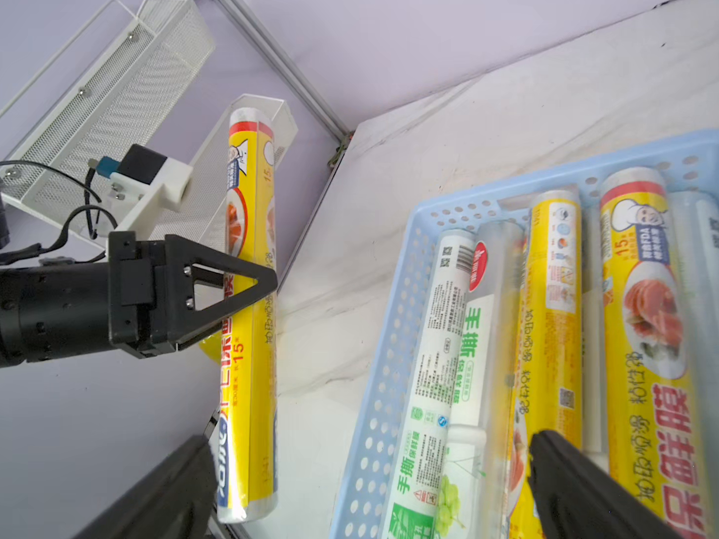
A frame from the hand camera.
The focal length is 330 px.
If the hand keeps moving straight where it points, how far until the fingertips are level with the light-blue basket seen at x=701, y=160?
Answer: 6.9 inches forward.
In the end effector frame, what up/down move lines me up with the light-blue basket?
Answer: Nudge it 1.7 inches up.
